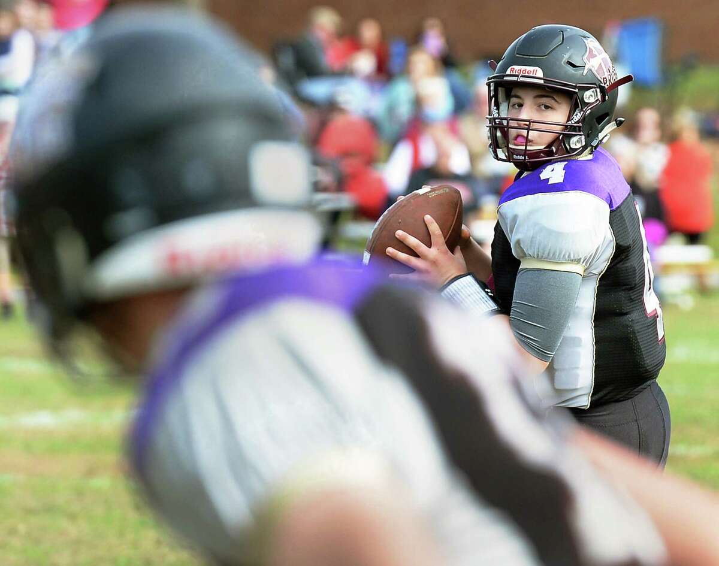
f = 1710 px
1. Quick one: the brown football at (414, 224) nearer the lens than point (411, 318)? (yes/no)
no
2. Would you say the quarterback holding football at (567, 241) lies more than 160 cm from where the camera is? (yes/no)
yes
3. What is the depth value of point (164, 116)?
227.6 cm or so.
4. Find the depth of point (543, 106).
Around 389.3 cm.
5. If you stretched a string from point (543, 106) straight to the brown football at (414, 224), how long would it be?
The distance is about 40.4 cm.
